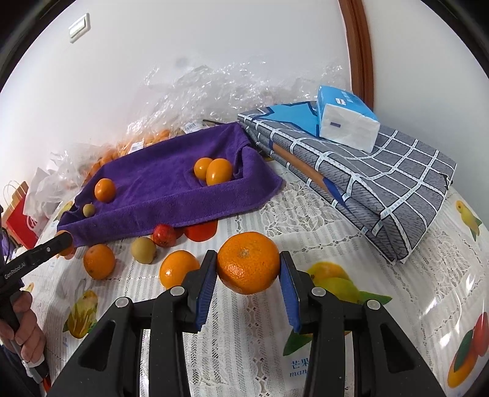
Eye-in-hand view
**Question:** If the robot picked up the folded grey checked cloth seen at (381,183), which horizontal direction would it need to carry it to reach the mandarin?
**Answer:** Left

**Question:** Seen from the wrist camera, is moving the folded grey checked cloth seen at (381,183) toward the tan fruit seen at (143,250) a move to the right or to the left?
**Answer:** Left

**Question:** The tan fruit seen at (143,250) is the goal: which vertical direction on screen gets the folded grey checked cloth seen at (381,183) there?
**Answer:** Down

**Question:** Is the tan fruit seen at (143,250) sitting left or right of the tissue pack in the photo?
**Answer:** Left

